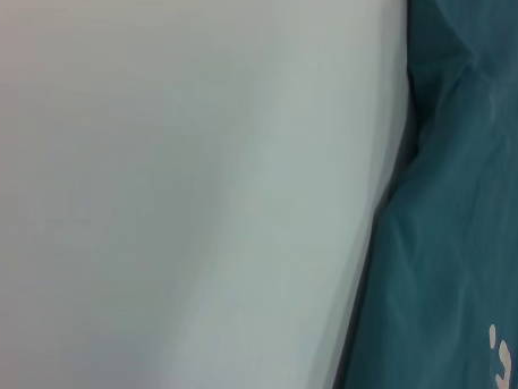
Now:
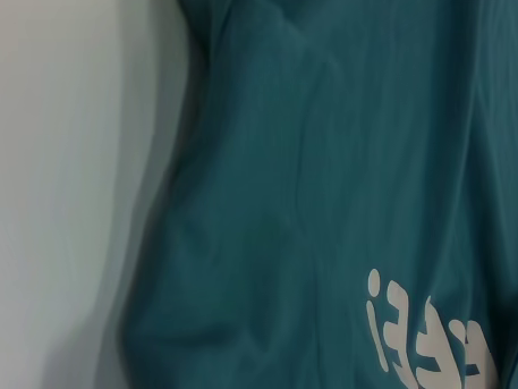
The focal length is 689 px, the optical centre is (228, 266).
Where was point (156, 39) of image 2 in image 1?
[397, 94]
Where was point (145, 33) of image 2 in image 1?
[392, 88]
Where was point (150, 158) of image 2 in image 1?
[385, 176]
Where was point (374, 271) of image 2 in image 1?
[493, 327]
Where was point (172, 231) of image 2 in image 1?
[397, 231]
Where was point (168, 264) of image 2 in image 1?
[394, 254]
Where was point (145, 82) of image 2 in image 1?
[389, 121]
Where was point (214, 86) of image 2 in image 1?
[436, 133]
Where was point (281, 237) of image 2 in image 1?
[454, 264]
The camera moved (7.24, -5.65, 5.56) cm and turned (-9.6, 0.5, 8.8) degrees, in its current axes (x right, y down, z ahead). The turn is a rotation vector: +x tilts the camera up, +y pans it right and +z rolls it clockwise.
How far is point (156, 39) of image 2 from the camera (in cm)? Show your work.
Match in image 1: (397, 94)
Lens distortion: small
With the camera's turn undone = (397, 94) rotated by (9.6, -0.5, -8.8) degrees = (362, -60)
Parallax in x = 362 - 156 = 206 px
Pixels from centre = 362 - 228 = 134 px
Depth = (focal length * move right - pixels from centre * move ahead) / parallax = (689 * 7.24 - 134 * 5.56) / 206 = (4988.36 - 745.04) / 206 = 4243.32 / 206 = 20.6 cm
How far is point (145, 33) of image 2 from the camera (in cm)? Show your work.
Match in image 1: (392, 88)
Lens distortion: small
With the camera's turn undone = (392, 88) rotated by (9.6, -0.5, -8.8) degrees = (356, -66)
Parallax in x = 356 - 145 = 211 px
Pixels from centre = 356 - 228 = 128 px
Depth = (focal length * move right - pixels from centre * move ahead) / parallax = (689 * 7.24 - 128 * 5.56) / 211 = (4988.36 - 711.68) / 211 = 4276.68 / 211 = 20.3 cm
